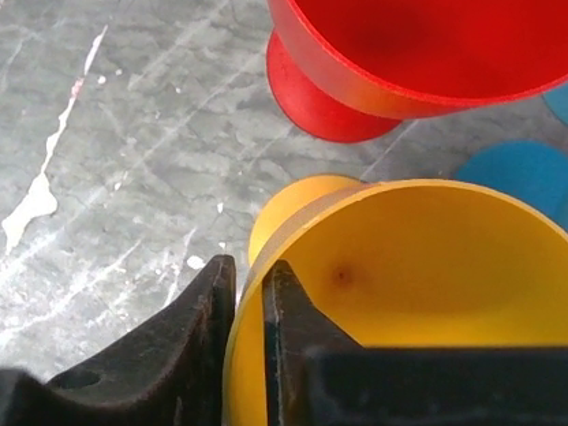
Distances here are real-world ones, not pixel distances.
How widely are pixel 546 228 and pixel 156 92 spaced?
197 mm

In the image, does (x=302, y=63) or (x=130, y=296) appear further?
(x=130, y=296)

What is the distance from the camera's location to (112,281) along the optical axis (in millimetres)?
280

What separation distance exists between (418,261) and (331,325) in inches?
3.10

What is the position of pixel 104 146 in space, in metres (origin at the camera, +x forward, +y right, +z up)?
(0.275, -0.084, 0.031)

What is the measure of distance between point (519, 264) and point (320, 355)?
0.391 ft

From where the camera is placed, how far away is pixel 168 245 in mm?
280

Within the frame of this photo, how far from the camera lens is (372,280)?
19.2cm

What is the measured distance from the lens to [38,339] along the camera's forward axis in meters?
0.281

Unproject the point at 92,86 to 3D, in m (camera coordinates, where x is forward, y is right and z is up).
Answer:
(0.273, -0.090, 0.059)

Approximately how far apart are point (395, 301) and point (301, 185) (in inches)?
3.97

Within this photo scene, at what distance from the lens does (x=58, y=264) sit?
27.9 cm

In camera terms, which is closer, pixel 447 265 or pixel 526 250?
pixel 526 250

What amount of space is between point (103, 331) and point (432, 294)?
0.170m

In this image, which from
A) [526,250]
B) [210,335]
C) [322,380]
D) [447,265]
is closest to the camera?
[322,380]

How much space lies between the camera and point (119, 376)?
78 millimetres

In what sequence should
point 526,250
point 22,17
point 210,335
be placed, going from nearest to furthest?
point 210,335
point 526,250
point 22,17

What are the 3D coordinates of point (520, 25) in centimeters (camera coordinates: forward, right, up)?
(15.9, 6.4, 5.1)

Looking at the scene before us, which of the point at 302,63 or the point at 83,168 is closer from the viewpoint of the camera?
the point at 302,63

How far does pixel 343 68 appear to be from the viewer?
115 mm

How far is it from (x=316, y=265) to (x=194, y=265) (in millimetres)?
110

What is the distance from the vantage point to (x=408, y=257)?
17.5 cm

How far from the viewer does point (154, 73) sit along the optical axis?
274 mm
